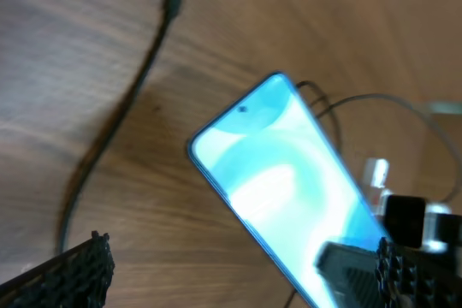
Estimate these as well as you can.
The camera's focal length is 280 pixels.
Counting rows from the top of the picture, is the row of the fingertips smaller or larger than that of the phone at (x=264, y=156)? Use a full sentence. The row number is larger for the fingertips.
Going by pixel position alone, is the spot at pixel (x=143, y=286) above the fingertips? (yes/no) No.
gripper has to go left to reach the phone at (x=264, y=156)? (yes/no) No.
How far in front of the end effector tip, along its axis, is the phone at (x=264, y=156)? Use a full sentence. The fingertips would come level with the phone at (x=264, y=156) after a forward move of 62 millimetres.
